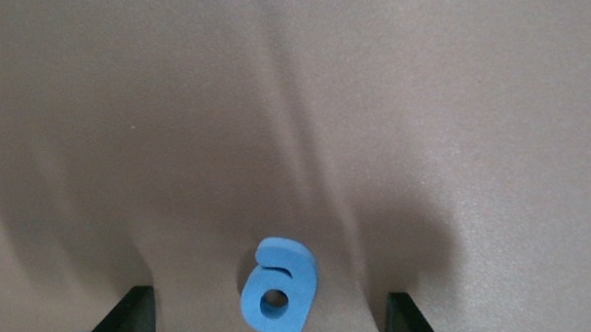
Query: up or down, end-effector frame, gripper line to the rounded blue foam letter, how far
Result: 2.6 cm up
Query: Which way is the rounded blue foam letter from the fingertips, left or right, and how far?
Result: 0.7 cm to the right
